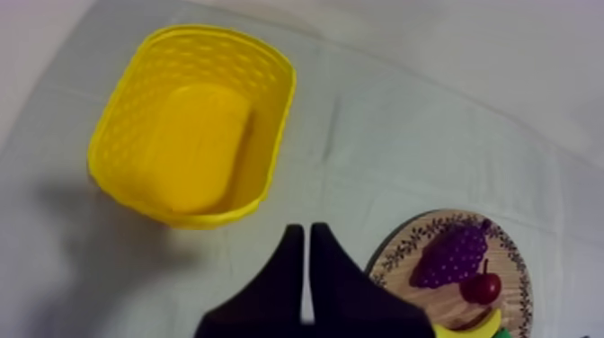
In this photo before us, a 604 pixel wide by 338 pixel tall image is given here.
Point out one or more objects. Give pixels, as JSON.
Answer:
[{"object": "yellow basket", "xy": [260, 135]}]

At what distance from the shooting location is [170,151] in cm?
43.4

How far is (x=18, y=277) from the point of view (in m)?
0.326

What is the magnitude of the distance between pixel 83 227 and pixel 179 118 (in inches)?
7.77

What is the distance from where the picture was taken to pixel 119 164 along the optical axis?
37.4 cm

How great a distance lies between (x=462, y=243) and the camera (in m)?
0.422

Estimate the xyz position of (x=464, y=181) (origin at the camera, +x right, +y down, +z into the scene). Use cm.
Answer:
(26.6, 1.6, 52.6)

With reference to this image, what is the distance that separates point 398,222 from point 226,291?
253 millimetres

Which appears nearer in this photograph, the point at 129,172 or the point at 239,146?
the point at 129,172

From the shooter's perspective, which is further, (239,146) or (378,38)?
(378,38)

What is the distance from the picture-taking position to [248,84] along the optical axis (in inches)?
18.01

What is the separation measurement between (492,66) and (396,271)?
1.247 ft

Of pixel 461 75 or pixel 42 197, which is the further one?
pixel 461 75

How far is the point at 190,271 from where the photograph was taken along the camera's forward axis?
393 mm

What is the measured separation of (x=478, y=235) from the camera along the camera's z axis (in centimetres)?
43.0

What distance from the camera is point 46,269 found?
0.342 metres

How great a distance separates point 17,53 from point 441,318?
73.0 cm

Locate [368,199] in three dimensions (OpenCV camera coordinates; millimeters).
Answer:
(93, 39, 478)
